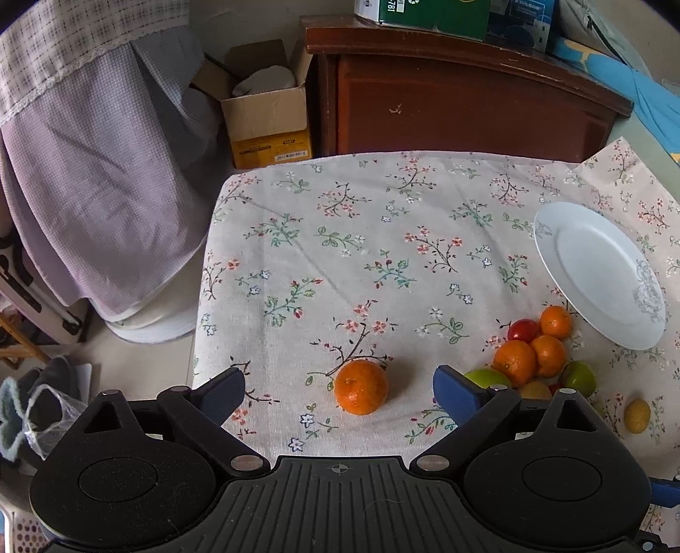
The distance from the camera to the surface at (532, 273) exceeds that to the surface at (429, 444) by 8.5 centimetres.
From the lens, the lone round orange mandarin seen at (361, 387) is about 17.8 centimetres away.
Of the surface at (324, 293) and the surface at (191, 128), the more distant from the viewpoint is the surface at (191, 128).
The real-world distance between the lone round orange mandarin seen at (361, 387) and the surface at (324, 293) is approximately 9.3 centimetres.
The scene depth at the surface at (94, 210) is 33.7 centimetres.
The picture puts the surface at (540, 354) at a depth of 19.1 centimetres.
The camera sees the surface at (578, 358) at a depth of 21.0 centimetres.
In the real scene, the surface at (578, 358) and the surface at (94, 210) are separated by 59.1 centimetres, point to point.
